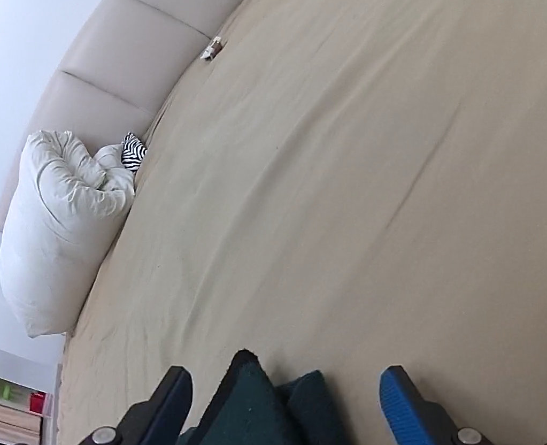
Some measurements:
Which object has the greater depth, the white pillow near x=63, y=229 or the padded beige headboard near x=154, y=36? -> The padded beige headboard, it's more distant.
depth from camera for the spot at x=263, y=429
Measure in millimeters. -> The spot at x=263, y=429 sits about 148 millimeters away.
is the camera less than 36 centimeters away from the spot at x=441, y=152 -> yes
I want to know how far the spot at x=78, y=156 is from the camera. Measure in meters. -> 1.081 meters, roughly.
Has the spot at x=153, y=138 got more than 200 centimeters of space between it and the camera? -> no
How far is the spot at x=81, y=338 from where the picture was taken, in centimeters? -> I'd estimate 84.8 centimeters.
